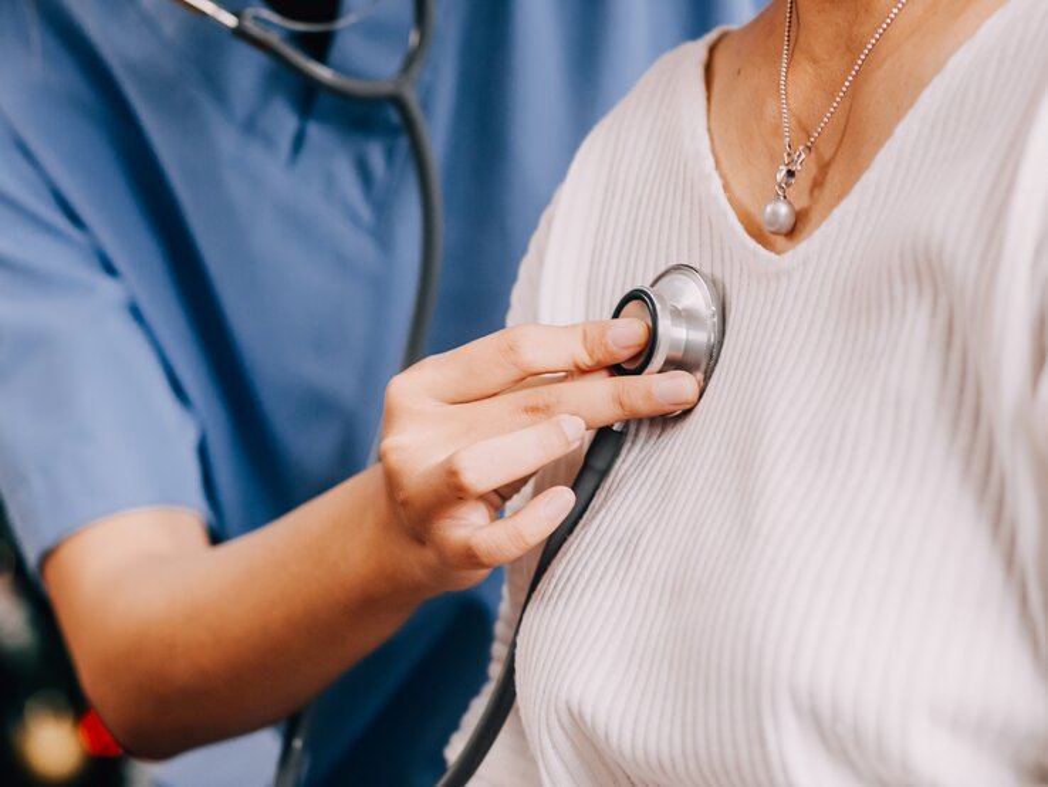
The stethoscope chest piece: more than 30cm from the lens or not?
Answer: Yes.
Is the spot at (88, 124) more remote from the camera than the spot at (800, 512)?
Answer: Yes.
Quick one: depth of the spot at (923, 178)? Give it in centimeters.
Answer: 51.0
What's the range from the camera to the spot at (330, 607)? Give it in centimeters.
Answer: 67.5
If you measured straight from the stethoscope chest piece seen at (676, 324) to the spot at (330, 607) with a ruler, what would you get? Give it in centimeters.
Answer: 20.7
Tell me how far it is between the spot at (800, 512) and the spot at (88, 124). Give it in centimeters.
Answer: 46.3
